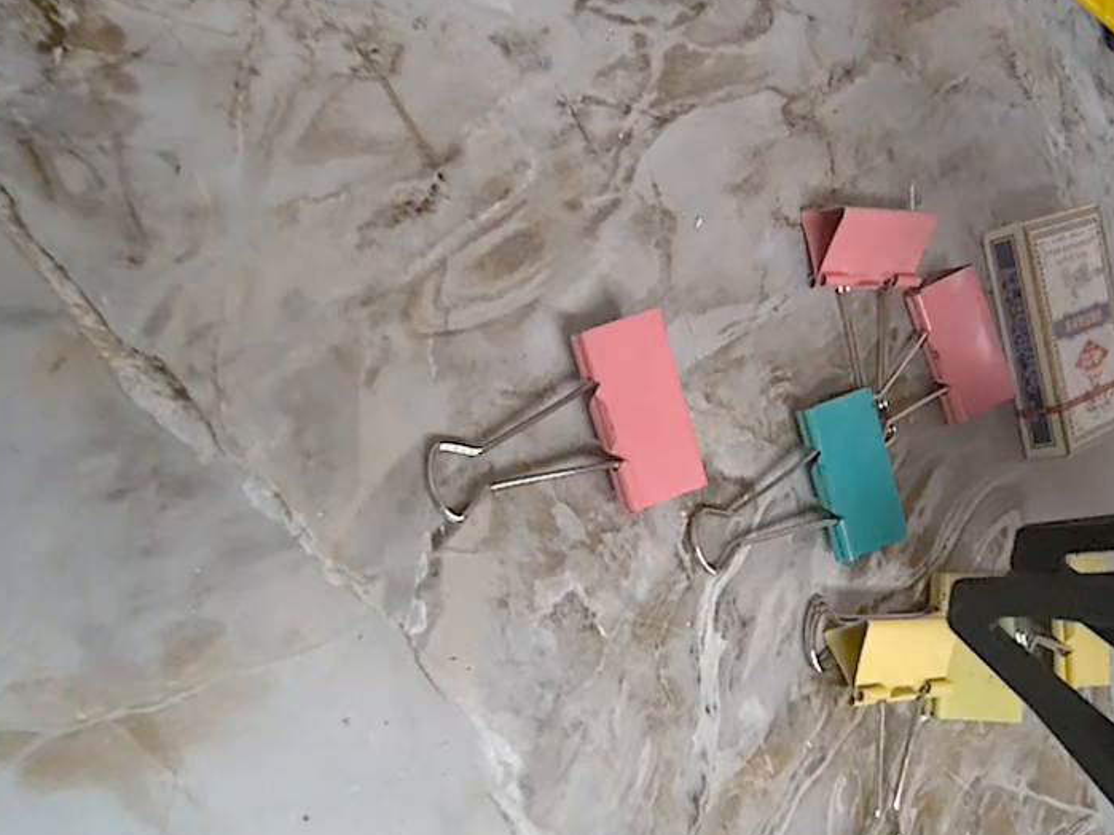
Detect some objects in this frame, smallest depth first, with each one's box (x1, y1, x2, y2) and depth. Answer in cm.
pink binder clip: [422, 311, 706, 524]; 30.3 cm
teal binder clip: [684, 389, 908, 575]; 36.0 cm
pink binder clip: [802, 209, 937, 292]; 36.5 cm
pink binder clip: [888, 266, 1017, 424]; 39.9 cm

